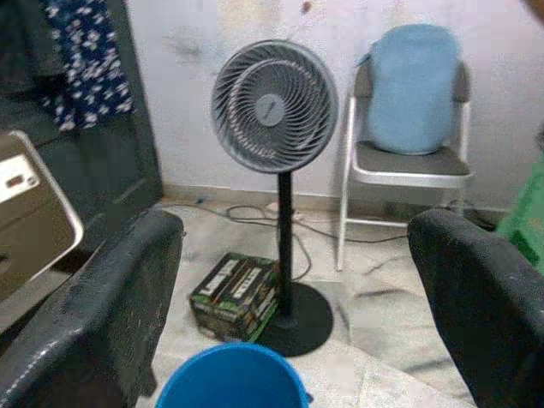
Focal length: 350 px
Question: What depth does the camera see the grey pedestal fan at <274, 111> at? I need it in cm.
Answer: 71.4 cm

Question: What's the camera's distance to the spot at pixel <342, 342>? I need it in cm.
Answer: 101.3 cm

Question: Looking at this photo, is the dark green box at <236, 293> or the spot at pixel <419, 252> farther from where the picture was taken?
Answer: the dark green box at <236, 293>

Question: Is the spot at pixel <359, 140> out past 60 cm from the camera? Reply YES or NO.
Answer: YES

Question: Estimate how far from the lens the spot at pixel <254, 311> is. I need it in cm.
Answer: 101.7 cm

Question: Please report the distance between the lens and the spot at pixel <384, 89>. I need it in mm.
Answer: 1195 mm

